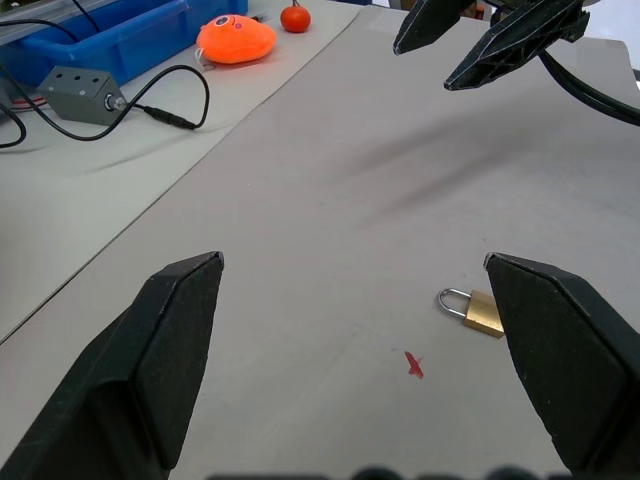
* **depth at the point at (x=424, y=396):** 20 cm
* **range to the point at (x=69, y=143):** 36 cm
* **the point at (x=309, y=402) camera depth:** 19 cm
* **true distance the point at (x=406, y=298) to the point at (x=159, y=344):** 19 cm
* **the point at (x=393, y=443) observed depth:** 18 cm
